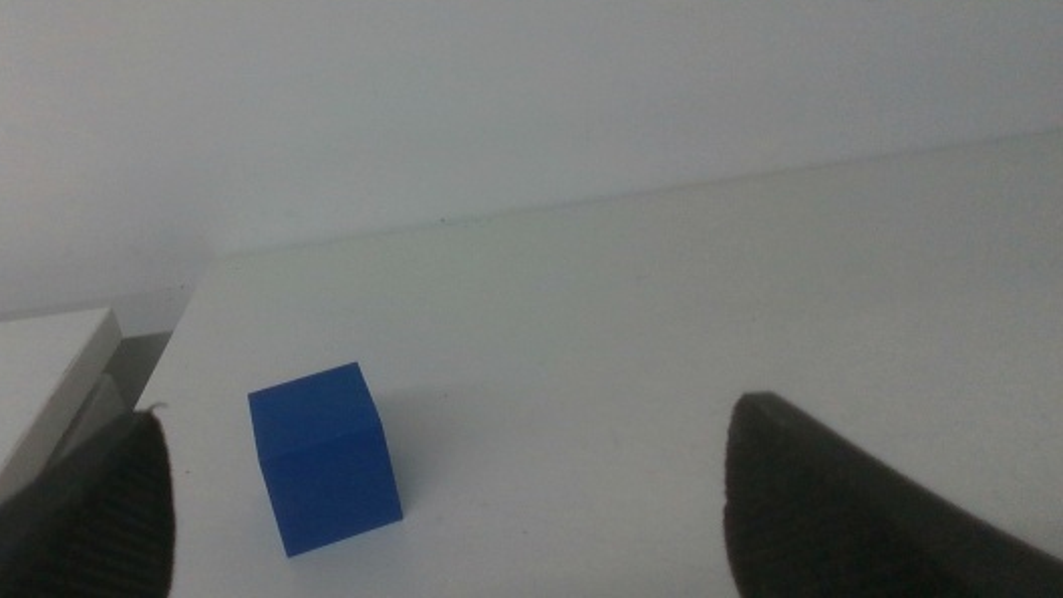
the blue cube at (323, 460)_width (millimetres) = 48
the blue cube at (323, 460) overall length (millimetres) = 69
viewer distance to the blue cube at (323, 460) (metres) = 0.359
